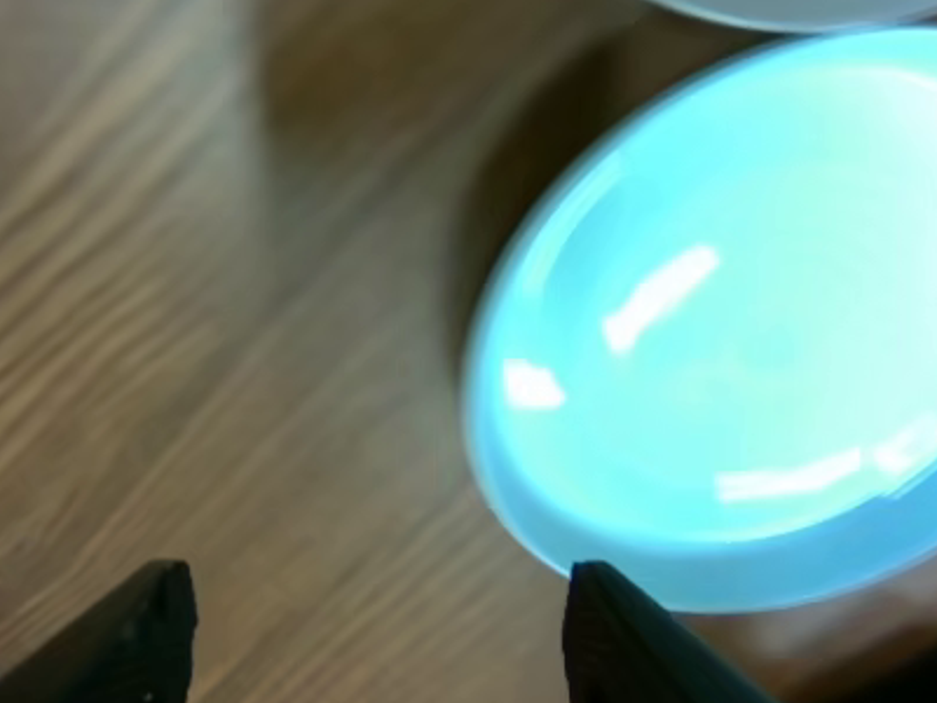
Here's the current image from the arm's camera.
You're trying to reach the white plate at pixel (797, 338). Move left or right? Right, no doubt.
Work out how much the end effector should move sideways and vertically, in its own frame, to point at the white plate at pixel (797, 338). It's 0.130 m right and 0.027 m down in the gripper's frame.
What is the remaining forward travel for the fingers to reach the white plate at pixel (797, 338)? 0.136 m forward.
